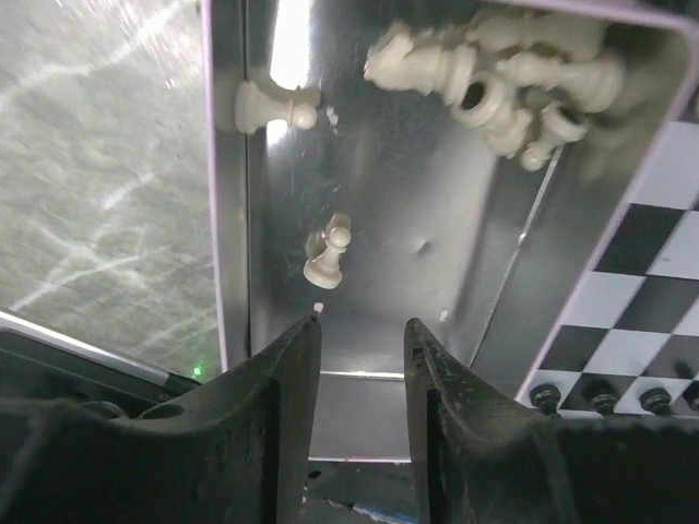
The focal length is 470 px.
Q: Point (117, 369): how much farther than point (612, 117)?
A: 4.1 inches.
Q: Not the pixel distance, the real one: how far is point (452, 209) from point (301, 30)?
A: 3.3 inches.
Q: I want to know how far point (612, 117) is from point (117, 369).
A: 9.6 inches.
Q: How far do you reckon point (61, 264) is from point (48, 61)?
A: 3.4 inches.
Q: So which is further, point (301, 30) or point (61, 264)?
A: Point (61, 264).
Q: From the camera's point of view, is point (544, 391) or point (48, 61) farther away?
A: Point (544, 391).
Q: What distance separates point (452, 209) from the camera?
A: 7.3 inches.
